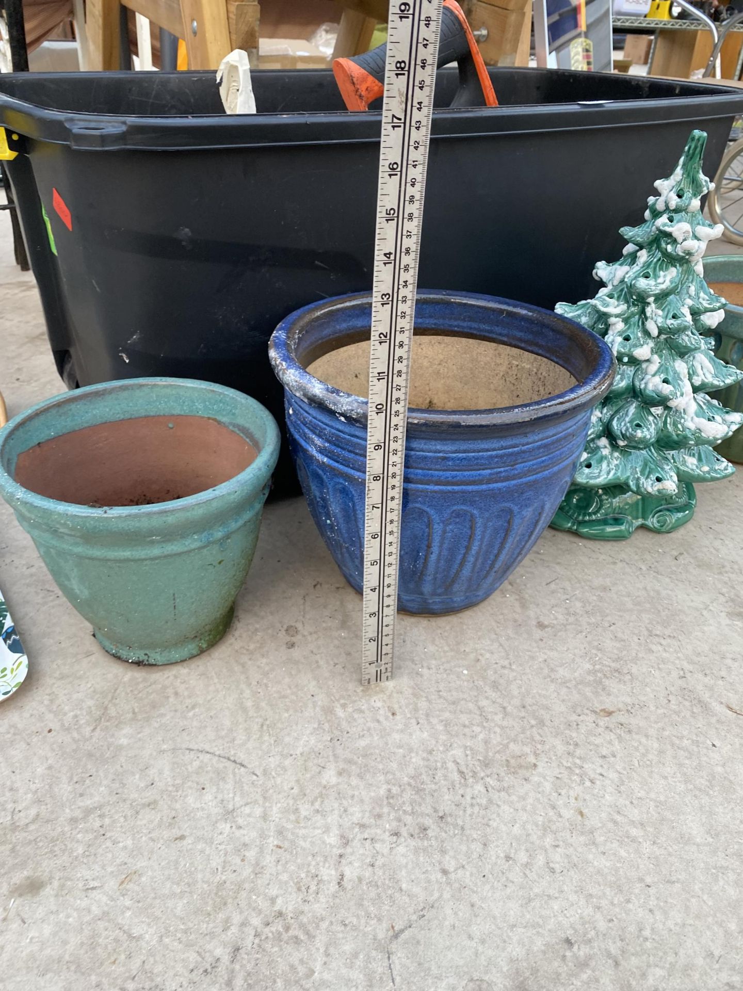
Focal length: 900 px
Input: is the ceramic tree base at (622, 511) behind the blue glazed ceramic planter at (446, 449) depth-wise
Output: yes
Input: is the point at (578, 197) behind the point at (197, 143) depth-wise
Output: yes
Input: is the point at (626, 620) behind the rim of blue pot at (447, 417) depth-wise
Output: yes
